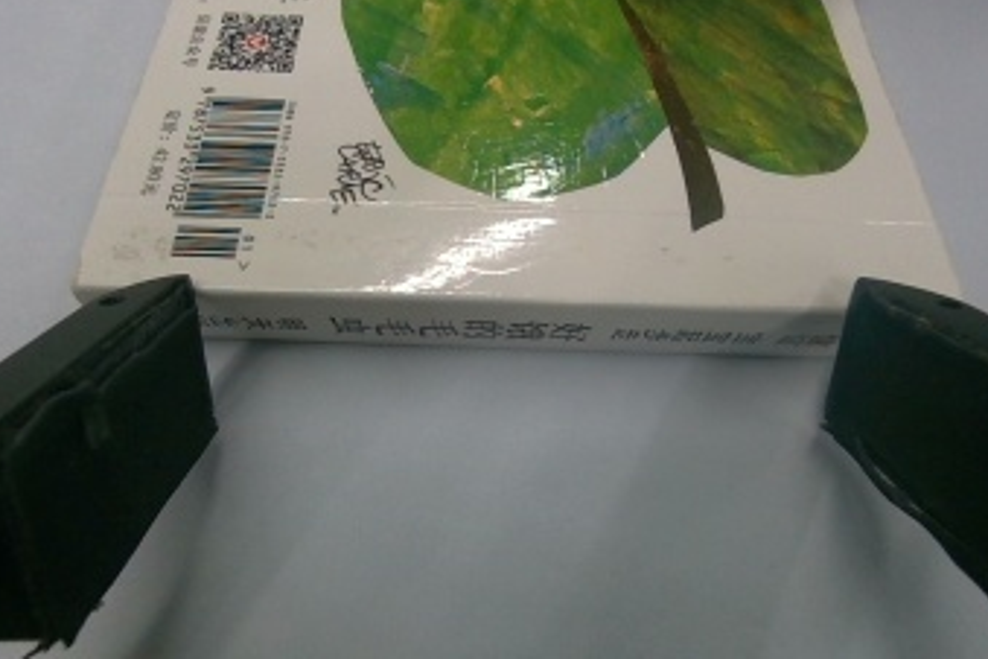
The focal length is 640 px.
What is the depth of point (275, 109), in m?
0.10
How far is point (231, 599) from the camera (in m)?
0.09
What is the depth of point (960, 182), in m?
0.12
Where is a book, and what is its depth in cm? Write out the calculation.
Pixel: (561, 153)
Endpoints: (115, 157), (910, 157)
Apparent size = 910 - 115 = 795 px
Physical size ≈ 11.9 cm
Depth = focal length · physical size / apparent size = 640 · 11.9 / 795 = 9.6 cm
